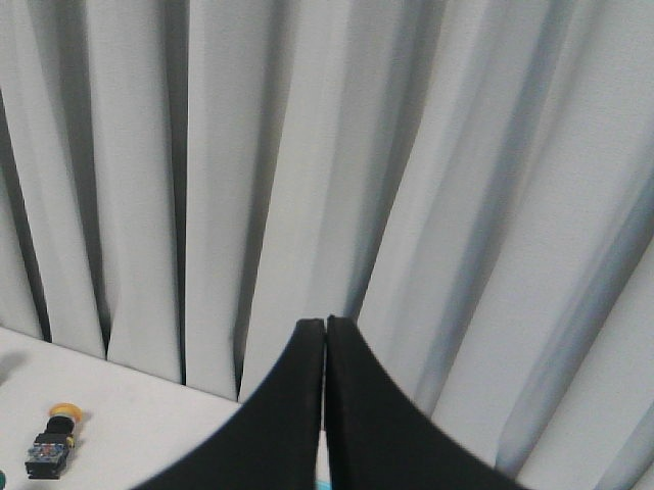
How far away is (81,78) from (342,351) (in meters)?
0.561

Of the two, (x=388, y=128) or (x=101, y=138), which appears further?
(x=101, y=138)

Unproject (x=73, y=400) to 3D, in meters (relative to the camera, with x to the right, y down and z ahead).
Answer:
(-0.326, 0.218, 0.661)

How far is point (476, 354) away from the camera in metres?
0.544

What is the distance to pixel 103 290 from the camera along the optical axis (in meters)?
0.694

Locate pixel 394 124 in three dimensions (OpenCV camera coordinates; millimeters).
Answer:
(67, -103, 475)

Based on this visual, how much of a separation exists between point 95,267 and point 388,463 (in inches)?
26.98

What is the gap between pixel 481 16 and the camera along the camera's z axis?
387 millimetres

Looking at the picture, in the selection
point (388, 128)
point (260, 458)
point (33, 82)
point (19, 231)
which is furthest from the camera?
point (19, 231)

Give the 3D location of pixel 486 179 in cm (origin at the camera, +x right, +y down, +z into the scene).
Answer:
(15.3, -5.1, 47.4)

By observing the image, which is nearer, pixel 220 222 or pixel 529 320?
pixel 529 320

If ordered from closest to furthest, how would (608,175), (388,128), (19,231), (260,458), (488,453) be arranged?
(260,458), (608,175), (388,128), (488,453), (19,231)

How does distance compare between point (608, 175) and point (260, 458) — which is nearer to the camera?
point (260, 458)

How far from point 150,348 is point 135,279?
12.4 cm

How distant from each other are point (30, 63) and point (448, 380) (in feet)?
1.840

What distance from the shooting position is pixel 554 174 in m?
0.436

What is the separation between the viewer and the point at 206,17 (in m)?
0.439

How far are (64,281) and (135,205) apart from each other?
0.186m

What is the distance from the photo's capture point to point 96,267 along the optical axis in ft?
2.211

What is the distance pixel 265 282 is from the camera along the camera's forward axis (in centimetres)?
57.5

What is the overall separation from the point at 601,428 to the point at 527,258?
0.219 m

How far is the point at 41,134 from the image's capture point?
0.552 meters

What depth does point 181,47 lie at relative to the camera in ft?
1.649
